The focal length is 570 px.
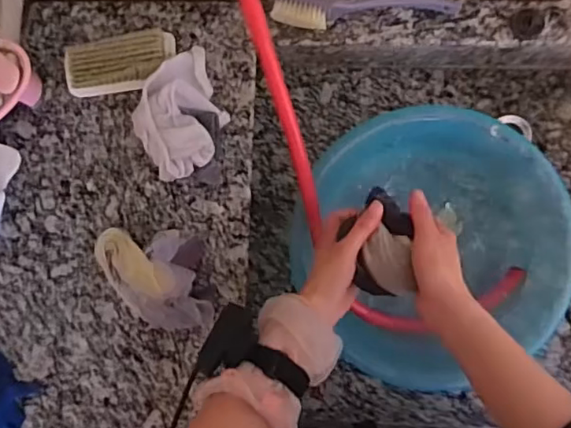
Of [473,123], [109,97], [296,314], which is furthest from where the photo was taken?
[473,123]

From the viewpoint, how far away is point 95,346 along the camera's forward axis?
0.687m

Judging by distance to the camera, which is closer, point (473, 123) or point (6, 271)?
point (6, 271)

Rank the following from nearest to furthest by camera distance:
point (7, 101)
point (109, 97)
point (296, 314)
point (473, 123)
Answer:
point (296, 314) → point (7, 101) → point (109, 97) → point (473, 123)

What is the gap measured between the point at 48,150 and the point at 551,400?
61.4 centimetres

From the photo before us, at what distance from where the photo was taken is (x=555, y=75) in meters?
0.861

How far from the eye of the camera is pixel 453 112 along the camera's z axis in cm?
80.5

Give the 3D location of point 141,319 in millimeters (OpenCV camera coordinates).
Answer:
(-173, 127, 683)

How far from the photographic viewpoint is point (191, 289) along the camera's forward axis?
2.177 ft

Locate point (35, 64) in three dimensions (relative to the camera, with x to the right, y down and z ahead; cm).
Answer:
(-32.0, -19.3, 72.5)

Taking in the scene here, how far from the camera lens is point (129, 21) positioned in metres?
0.728

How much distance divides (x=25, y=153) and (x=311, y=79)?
42.1 cm

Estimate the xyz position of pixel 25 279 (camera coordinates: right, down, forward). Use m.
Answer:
(-0.323, 0.082, 0.701)

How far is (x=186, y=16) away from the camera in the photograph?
0.722 meters

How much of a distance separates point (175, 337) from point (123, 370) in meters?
0.075

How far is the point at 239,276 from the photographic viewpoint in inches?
27.03

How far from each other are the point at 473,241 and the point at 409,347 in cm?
18.6

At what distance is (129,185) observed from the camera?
705mm

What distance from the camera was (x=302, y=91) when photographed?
0.871m

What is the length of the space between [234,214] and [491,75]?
0.459m

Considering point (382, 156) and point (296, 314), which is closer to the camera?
point (296, 314)

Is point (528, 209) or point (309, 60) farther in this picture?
point (309, 60)

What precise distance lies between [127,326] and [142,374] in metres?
0.059
